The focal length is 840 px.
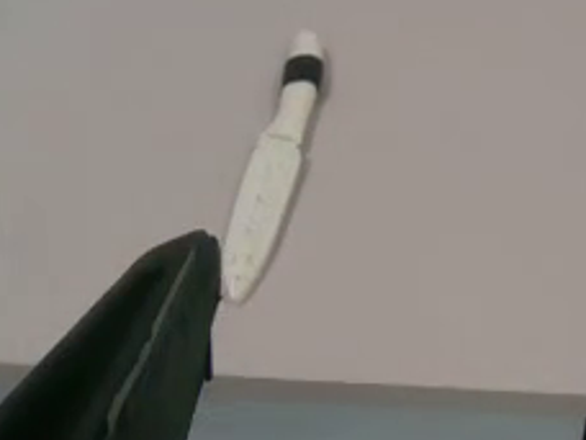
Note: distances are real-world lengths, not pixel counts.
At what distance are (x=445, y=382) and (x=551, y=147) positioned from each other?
0.451 ft

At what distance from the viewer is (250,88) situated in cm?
47.2

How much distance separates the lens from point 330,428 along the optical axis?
0.395m

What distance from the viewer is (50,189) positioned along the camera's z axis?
18.00 inches

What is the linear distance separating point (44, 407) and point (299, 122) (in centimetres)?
35.2

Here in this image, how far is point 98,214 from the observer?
440 mm

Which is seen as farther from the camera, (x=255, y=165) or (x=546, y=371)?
(x=255, y=165)

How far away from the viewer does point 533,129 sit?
1.361ft

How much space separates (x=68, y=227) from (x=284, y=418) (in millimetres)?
141

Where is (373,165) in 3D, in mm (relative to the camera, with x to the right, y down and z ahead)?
(41, -27, 421)

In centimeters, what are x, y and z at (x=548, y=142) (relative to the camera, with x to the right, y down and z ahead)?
(12.7, -3.9, 40.8)

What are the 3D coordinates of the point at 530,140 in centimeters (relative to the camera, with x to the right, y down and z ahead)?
(11.9, -4.1, 41.1)

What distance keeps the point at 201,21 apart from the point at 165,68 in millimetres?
41

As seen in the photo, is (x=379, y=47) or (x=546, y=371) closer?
(x=546, y=371)

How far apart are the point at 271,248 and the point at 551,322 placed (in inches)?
5.24

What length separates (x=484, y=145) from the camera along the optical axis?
415 mm

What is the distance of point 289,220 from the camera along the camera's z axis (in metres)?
0.410

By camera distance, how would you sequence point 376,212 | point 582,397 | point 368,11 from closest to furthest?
point 582,397 → point 376,212 → point 368,11

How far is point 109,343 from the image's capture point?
0.335 feet

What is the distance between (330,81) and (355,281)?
0.434ft

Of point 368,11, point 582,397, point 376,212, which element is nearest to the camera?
point 582,397

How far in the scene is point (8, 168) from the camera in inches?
18.59

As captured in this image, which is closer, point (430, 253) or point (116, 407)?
point (116, 407)
